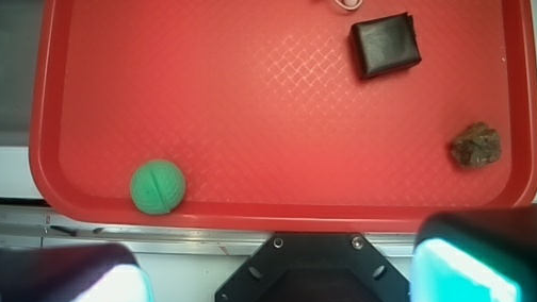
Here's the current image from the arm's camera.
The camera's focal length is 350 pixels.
Query: open gripper how much for the green ball located at (158, 184)? In cm, please. Round it.
Result: 4
Query: open gripper how much for the rock located at (475, 145)? In cm, please. Round it.
Result: 4
Query: open gripper how much for the black block located at (387, 45)? In cm, please. Round it.
Result: 5
Query: Need depth of the red tray located at (282, 219) from the camera. In cm, please. Round it.
Result: 26
Query: Tell me the distance from the viewpoint to the rock located at (475, 145). In cm, please. Round it.
Result: 27
